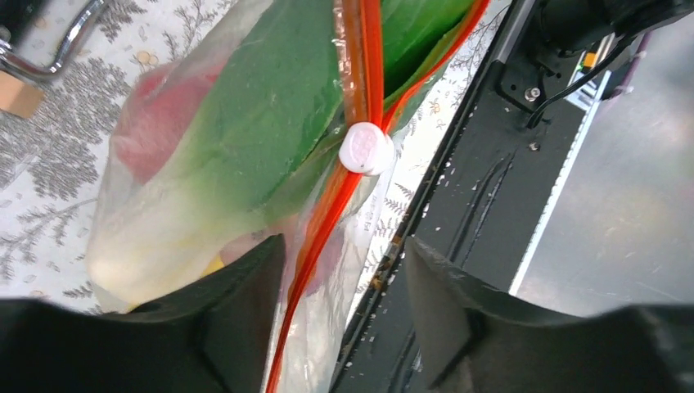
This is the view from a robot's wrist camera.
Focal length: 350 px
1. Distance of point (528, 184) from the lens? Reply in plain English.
363 millimeters, roughly.
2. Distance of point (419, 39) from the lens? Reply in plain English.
112 millimeters, roughly.
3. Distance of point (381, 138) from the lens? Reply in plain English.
108 millimeters, roughly.
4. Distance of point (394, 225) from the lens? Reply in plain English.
338 millimeters, roughly.
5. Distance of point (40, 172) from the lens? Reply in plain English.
279 millimeters, roughly.
